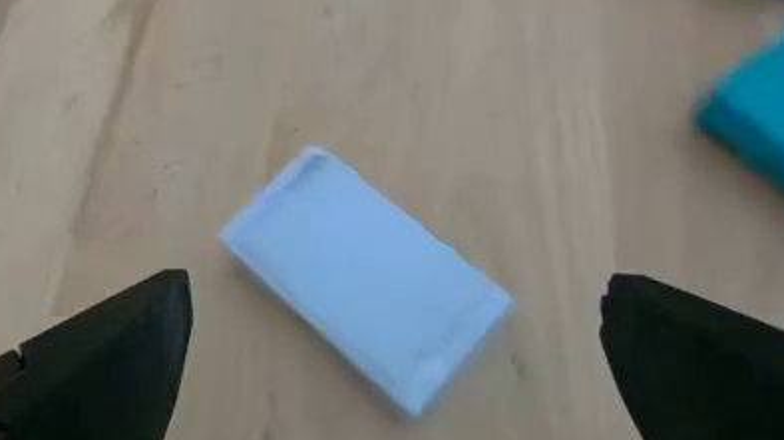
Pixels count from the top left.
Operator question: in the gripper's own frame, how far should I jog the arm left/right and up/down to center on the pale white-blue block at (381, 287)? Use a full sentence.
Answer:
The alignment correction needed for the pale white-blue block at (381, 287) in the gripper's own frame is 0.002 meters right and 0.023 meters down.
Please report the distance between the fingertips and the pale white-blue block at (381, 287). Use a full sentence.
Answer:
The pale white-blue block at (381, 287) is located 0.051 meters from the end effector's fingertips.
